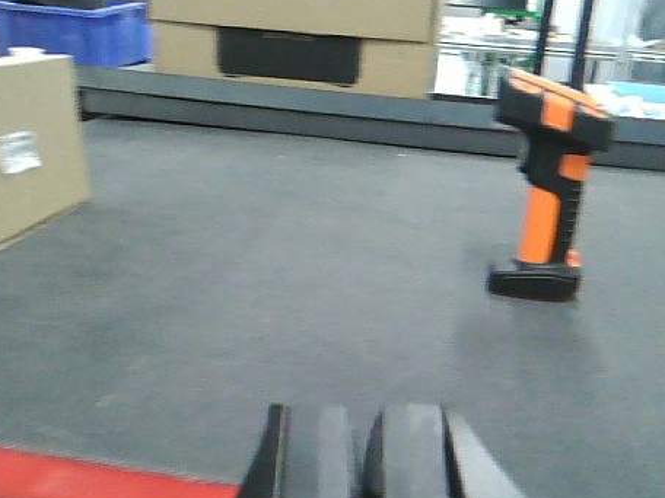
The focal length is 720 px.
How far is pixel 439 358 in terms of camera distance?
1.602 feet

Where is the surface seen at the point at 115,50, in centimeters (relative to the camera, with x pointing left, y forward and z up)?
(61.4, 210.4, 56.6)

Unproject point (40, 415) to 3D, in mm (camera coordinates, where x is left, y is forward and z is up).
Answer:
(161, 407, -93)

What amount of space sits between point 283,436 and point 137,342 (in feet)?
1.343

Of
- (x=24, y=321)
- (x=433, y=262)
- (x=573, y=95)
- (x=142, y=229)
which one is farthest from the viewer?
(x=142, y=229)

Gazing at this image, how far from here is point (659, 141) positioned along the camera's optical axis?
3.558ft

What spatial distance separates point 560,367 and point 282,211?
397 mm

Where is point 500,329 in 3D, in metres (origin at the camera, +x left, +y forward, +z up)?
(-0.127, 0.538, -0.062)

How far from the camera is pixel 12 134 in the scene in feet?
2.179

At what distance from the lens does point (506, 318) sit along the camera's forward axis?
1.829 ft

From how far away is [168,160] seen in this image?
1003mm

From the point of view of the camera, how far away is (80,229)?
0.713 m

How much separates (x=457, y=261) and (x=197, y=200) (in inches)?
12.64

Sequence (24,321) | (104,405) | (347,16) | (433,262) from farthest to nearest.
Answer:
(347,16) → (433,262) → (24,321) → (104,405)

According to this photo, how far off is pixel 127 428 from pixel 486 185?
67.0 centimetres

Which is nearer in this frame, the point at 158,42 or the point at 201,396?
the point at 201,396

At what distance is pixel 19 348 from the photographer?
0.480 meters

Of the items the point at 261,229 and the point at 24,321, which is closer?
the point at 24,321

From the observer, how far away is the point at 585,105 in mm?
544

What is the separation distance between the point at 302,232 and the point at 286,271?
11.2cm

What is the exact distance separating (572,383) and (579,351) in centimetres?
5.3

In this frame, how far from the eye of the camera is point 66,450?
378 mm

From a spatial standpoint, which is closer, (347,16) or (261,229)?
(261,229)
